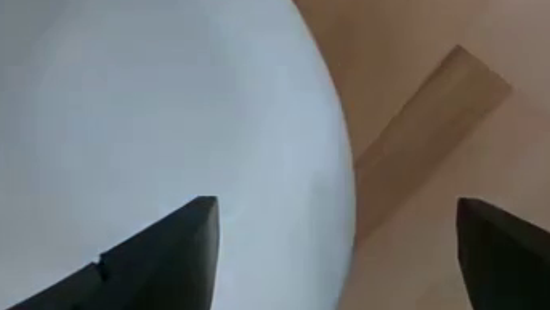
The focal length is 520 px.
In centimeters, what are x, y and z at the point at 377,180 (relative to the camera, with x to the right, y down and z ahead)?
(3.3, 0.8, 16.5)

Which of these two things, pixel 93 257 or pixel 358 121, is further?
pixel 93 257

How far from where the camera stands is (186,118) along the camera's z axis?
15.4cm

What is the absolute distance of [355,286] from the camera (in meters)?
0.18

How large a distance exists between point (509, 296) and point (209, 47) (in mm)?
98

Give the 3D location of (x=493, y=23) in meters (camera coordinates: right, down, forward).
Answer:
(0.061, -0.037, 0.142)

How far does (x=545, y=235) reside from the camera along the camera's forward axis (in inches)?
3.30

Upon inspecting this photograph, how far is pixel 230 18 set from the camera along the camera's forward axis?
0.14m

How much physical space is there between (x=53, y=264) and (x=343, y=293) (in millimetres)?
100

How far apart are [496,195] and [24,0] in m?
0.15

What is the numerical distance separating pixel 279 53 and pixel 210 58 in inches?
0.84

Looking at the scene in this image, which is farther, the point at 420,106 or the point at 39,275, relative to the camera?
the point at 39,275

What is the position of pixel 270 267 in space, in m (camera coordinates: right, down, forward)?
(-0.001, 0.032, 0.152)

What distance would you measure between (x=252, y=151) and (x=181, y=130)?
0.074ft

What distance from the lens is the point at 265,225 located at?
154 mm

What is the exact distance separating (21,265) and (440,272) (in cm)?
14.4

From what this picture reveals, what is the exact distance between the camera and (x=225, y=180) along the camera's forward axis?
15.9 centimetres

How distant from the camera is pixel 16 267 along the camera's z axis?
0.18 metres

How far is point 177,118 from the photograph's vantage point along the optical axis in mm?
154

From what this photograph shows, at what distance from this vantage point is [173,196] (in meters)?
0.17
